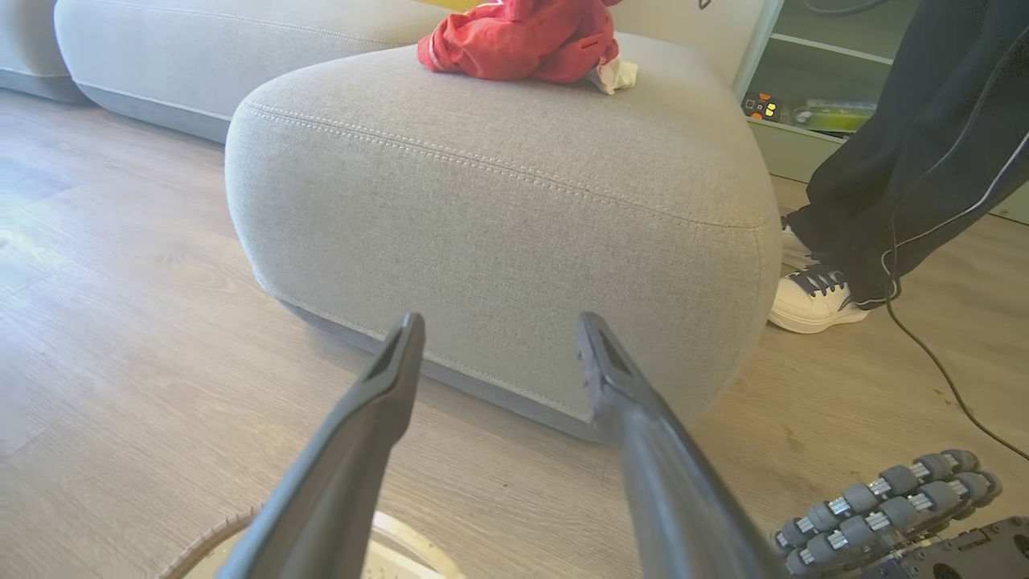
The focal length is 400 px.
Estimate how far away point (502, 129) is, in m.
0.33
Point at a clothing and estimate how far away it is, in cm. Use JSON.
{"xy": [514, 39], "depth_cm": 36.5}
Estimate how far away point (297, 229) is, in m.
0.40
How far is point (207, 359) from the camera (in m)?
0.53
